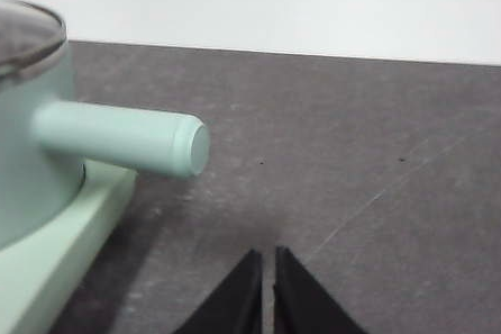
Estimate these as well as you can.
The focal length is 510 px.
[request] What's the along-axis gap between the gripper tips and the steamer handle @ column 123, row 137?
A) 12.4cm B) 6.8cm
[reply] A
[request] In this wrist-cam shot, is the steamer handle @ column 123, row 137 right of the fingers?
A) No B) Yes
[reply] A
